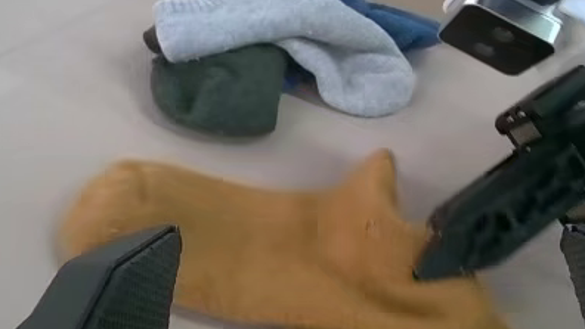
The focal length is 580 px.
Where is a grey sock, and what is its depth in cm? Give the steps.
Location: (362, 73)
Opposite edges: (161, 1), (414, 75)
Size in the image = √((414 − 161)² + (75 − 1)²) = 264 px
Physical size ≈ 15.3 cm
Depth = focal length × physical size / size in the image = 580 × 15.3 / 264 = 33.6 cm
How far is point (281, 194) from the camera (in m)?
0.263
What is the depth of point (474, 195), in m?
0.240
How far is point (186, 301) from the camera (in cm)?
21.3
